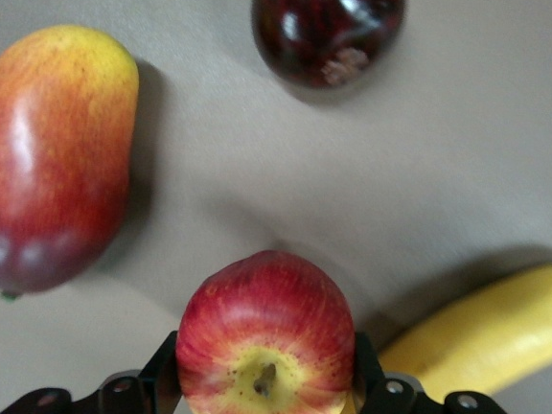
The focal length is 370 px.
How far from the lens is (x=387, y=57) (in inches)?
7.18

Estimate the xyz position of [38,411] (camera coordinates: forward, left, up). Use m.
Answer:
(0.099, 0.063, -0.055)

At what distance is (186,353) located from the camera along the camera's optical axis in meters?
0.129

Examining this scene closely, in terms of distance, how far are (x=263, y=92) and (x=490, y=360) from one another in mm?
165

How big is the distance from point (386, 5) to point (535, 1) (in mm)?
96

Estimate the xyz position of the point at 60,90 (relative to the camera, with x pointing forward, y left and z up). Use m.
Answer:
(0.144, 0.081, 0.044)

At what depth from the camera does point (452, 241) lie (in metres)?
0.193

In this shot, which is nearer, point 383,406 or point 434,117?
point 383,406

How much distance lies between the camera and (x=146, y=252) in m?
0.204

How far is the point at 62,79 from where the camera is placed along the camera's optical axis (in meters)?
0.145

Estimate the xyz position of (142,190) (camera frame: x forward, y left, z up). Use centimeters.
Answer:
(19.9, 7.0, 0.9)

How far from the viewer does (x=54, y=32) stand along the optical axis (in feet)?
0.490

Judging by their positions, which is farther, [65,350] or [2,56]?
[65,350]

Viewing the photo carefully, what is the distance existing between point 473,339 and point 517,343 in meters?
0.018

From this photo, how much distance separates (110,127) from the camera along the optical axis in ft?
0.518

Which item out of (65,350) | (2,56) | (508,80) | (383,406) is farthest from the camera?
(65,350)

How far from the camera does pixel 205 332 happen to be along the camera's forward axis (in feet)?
0.413

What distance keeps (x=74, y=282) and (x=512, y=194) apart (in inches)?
9.50

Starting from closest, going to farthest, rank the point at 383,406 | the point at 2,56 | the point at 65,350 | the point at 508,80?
the point at 383,406 < the point at 2,56 < the point at 508,80 < the point at 65,350

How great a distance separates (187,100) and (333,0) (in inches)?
3.53

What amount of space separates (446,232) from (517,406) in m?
0.114

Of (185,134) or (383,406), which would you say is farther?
(185,134)

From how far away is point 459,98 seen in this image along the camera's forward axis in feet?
0.599
